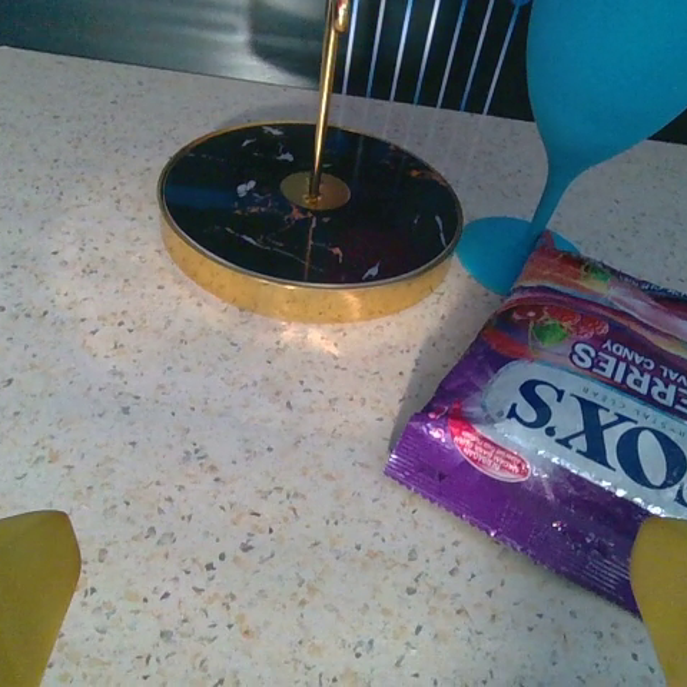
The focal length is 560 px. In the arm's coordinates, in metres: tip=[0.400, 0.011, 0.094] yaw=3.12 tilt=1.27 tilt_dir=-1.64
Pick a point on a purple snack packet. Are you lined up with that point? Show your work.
Purple snack packet: at (610, 401)
Spot straight below the gripper: (306, 684)
Error right in the picture: about 0.094 m
Error up in the picture: about 0.080 m
Picture right, in the arm's axes = (cos(yaw), sin(yaw)) = (cos(3.12), sin(3.12)) = (-1.000, 0.022)
Picture up, in the arm's axes = (-sin(yaw), cos(yaw)) = (-0.022, -1.000)
Move = error right * picture right + error up * picture up = 0.094 * (-1.000, 0.022) + 0.080 * (-0.022, -1.000) = (-0.096, -0.078) m
Goal = tip + move = (0.400, 0.011) + (-0.096, -0.078) = (0.304, -0.067) m
Length of the move = sqrt((-0.096)^2 + (-0.078)^2) = 0.124 m
Lined up (within 0.02 m)? 0.124 >= 0.02, so no
